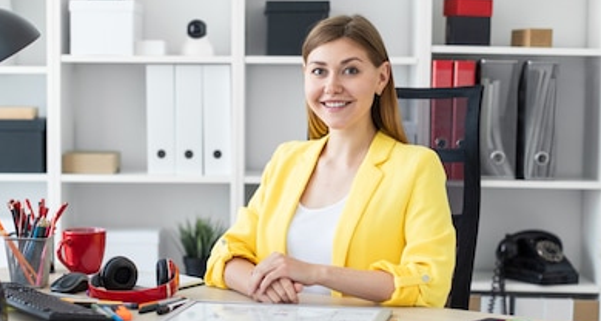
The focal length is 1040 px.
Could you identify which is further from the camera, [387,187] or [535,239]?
[535,239]

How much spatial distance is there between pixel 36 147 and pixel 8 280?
1375mm

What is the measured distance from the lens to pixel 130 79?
12.7ft

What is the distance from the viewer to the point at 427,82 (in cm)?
360

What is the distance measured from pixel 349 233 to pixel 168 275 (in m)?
0.42

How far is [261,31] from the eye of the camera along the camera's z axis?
3.84 metres

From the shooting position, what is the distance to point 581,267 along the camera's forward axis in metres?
3.91

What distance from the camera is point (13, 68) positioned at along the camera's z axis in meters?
3.54

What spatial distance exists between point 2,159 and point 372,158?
1.71 meters

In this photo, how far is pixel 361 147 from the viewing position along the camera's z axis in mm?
2457

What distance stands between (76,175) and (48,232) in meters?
1.40

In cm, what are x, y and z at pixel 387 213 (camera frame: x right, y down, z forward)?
(19, 12, 231)

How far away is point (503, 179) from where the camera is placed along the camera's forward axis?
3649mm

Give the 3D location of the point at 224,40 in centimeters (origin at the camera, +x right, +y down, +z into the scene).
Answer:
(-29, -45, 386)

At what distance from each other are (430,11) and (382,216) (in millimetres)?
1451

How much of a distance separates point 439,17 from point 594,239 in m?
0.97

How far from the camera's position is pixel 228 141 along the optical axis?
3.63m

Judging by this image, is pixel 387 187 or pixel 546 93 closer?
pixel 387 187

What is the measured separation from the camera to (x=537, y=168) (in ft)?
12.0

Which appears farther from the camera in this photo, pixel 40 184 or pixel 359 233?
pixel 40 184

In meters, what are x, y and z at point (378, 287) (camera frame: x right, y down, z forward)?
(0.16, 0.26, 2.15)
